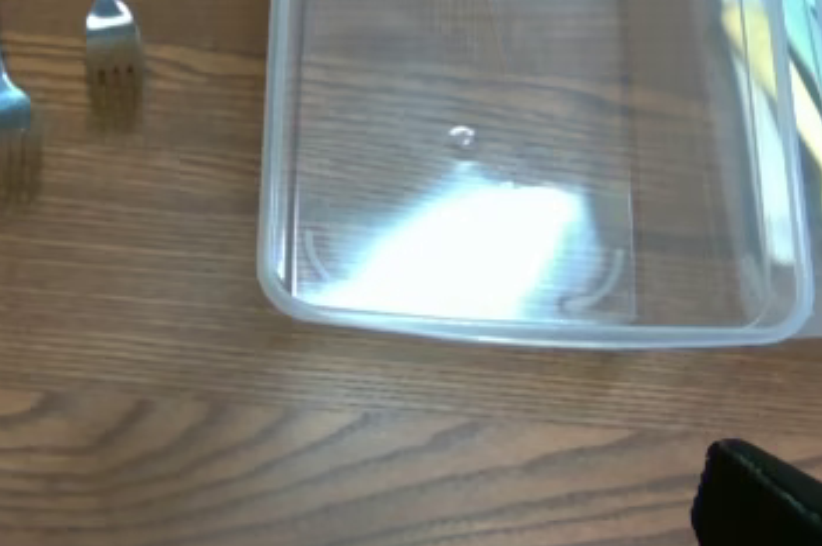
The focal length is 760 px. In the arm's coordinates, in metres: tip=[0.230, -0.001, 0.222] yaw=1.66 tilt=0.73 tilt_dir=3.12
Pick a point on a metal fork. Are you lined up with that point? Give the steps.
Metal fork: at (113, 40)
Going straight down, the gripper lands at: (277, 420)
Offset right in the image ~ -0.080 m
Offset up in the image ~ 0.169 m
Image right, in the arm's axes = (cos(yaw), sin(yaw)) = (cos(1.66), sin(1.66)) = (-0.089, 0.996)
Image up, in the arm's axes = (-sin(yaw), cos(yaw)) = (-0.996, -0.089)
Move = offset right * image right + offset up * image up = -0.080 * (-0.089, 0.996) + 0.169 * (-0.996, -0.089) = (-0.161, -0.095) m
Goal = tip + move = (0.230, -0.001) + (-0.161, -0.095) = (0.069, -0.096) m
Length of the move = sqrt((-0.161)**2 + (-0.095)**2) = 0.187 m
Lined up (within 0.02 m)? 0.187 >= 0.02, so no
